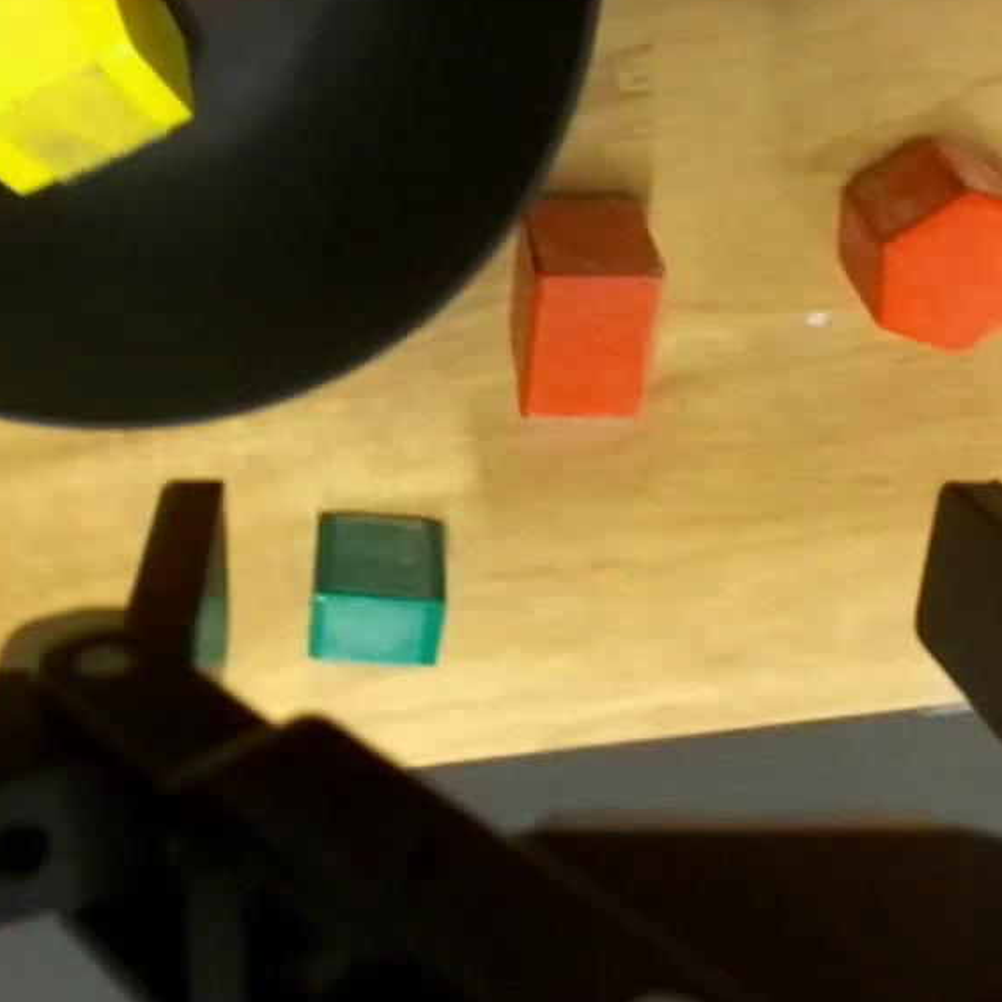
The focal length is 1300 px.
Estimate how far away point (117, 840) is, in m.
0.115
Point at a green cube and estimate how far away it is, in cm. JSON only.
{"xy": [377, 578], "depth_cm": 32.8}
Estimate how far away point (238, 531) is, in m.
0.352
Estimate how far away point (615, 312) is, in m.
0.266
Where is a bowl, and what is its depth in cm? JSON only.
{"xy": [158, 294], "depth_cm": 26.2}
